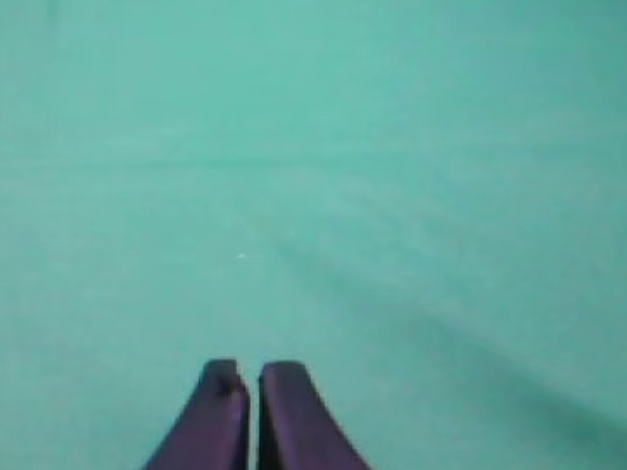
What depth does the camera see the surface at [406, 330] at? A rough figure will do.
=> 31 cm
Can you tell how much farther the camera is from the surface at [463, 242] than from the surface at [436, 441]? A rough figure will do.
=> 7 cm
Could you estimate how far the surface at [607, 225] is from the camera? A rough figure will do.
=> 35 cm
